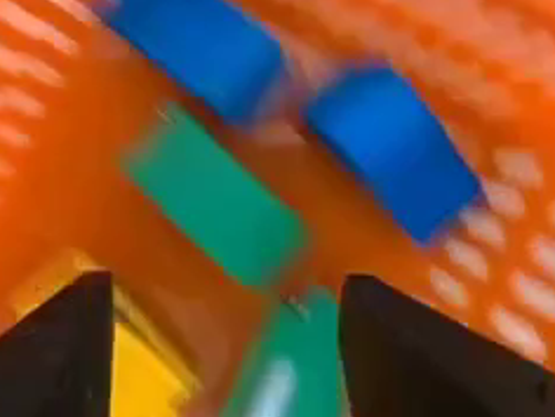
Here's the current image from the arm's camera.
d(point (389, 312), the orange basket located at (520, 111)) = 80 mm
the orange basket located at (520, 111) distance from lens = 159 mm
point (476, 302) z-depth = 157 mm
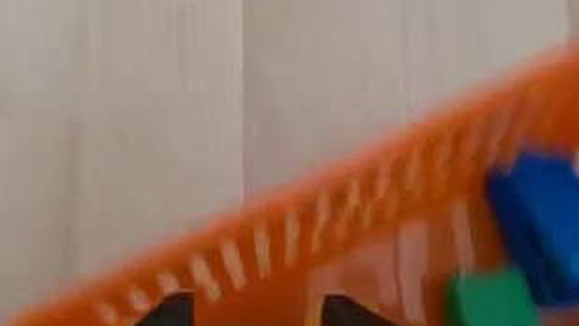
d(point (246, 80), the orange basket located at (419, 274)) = 73 mm
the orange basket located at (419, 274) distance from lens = 169 mm
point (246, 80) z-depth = 180 mm
